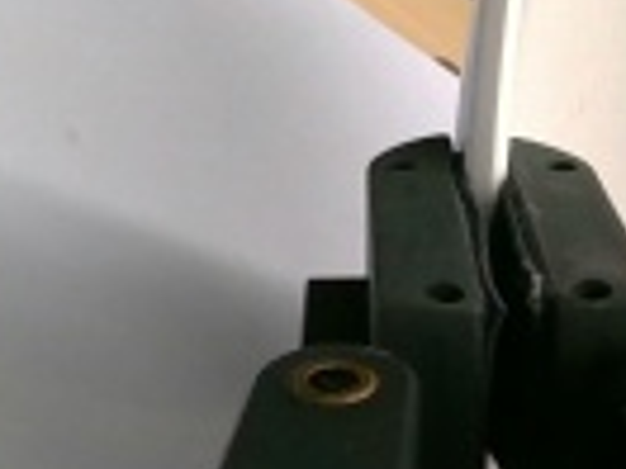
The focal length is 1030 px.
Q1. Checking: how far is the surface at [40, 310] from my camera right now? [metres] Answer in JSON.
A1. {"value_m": 0.207}

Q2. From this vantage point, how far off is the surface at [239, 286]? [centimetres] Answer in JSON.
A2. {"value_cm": 25.6}

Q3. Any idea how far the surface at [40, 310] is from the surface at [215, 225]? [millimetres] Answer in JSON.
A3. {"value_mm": 60}

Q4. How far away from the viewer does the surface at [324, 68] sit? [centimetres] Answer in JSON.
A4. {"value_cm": 32.7}

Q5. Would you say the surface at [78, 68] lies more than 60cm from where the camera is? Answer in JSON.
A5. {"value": false}

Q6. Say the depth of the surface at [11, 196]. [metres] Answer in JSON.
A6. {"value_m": 0.211}

